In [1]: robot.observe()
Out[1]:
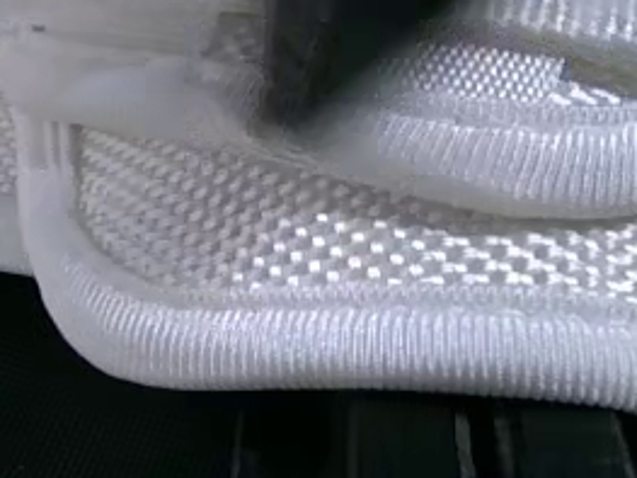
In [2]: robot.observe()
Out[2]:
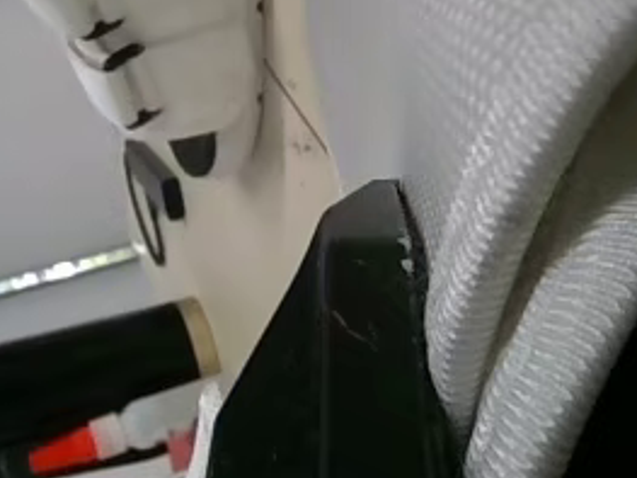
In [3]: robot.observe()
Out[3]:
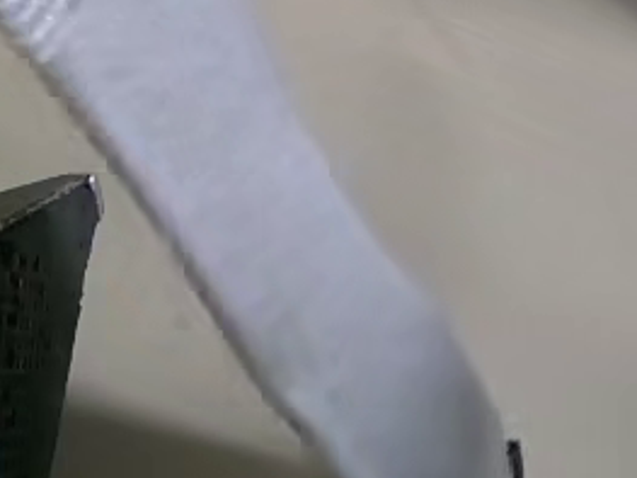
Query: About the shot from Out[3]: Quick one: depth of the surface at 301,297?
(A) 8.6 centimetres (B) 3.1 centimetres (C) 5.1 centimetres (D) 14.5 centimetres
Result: A
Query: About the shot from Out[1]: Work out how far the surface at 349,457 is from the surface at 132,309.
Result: 1.9 centimetres
